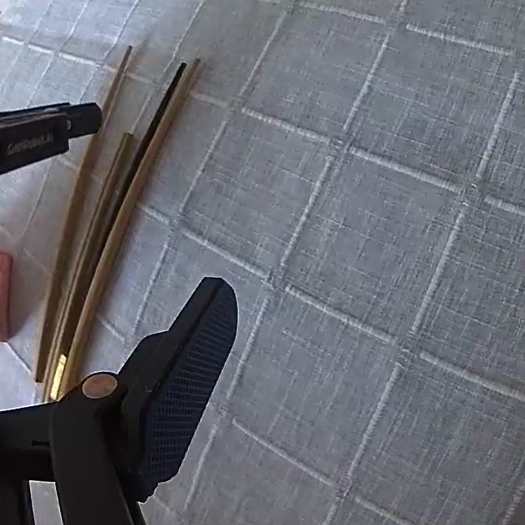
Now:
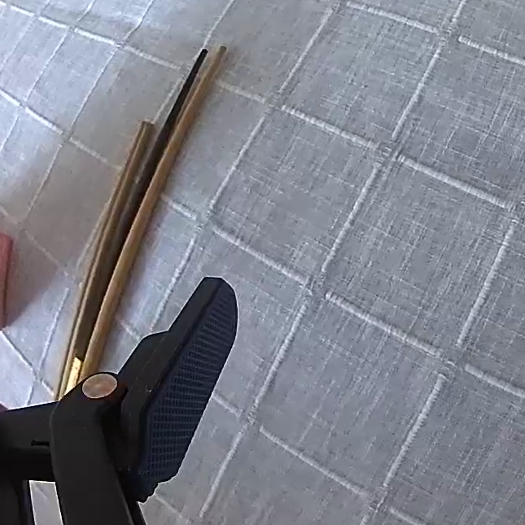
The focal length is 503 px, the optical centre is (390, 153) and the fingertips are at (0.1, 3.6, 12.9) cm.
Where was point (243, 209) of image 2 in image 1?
[209, 211]
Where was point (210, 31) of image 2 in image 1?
[178, 43]
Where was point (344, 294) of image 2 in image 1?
[303, 286]
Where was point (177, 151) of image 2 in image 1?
[153, 160]
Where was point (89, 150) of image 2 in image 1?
[75, 166]
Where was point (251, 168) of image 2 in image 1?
[216, 170]
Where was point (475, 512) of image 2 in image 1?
[439, 501]
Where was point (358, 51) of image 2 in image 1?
[311, 49]
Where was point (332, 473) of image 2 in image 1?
[300, 463]
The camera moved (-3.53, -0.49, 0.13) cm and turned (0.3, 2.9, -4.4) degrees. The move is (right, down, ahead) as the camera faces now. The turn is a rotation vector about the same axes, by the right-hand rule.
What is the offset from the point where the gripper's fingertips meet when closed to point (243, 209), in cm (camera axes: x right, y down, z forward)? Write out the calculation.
Same point in image 1: (209, 211)
Lens distortion: too large to triangulate
Depth by eye ≈ 24.4 cm
Right of the camera ≈ -7.4 cm
Down from the camera ≈ 2.8 cm
Offset = (right, down, depth) - fingertips = (-7.4, 2.8, 24.4) - (0.1, 3.6, 12.9) = (-7.5, -0.8, 11.5) cm
Between the fingers? no
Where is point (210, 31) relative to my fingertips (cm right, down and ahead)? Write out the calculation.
Same point in image 1: (178, 43)
Lens distortion: too large to triangulate
Depth by eye ≈ 29.5 cm
Right of the camera ≈ -11.3 cm
Down from the camera ≈ -7.7 cm
Offset = (right, down, depth) - fingertips = (-11.3, -7.7, 29.5) - (0.1, 3.6, 12.9) = (-11.4, -11.3, 16.6) cm
Between the fingers? no
